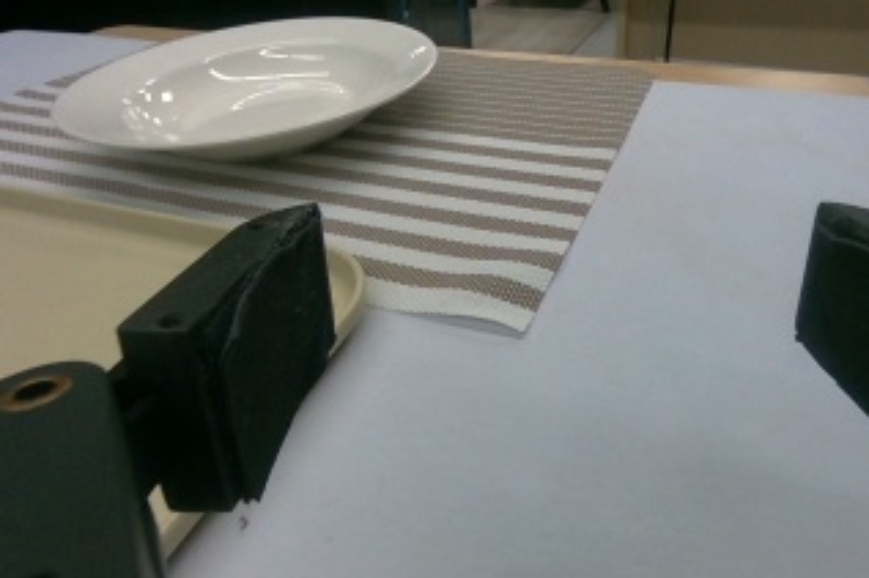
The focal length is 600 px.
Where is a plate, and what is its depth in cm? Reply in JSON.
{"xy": [242, 78], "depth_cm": 40.7}
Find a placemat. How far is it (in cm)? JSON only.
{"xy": [492, 179], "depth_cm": 30.4}
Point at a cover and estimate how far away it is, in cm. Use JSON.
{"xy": [708, 291], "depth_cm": 22.5}
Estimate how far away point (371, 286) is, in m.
0.237
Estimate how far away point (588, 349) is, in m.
0.204
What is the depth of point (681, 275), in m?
0.234
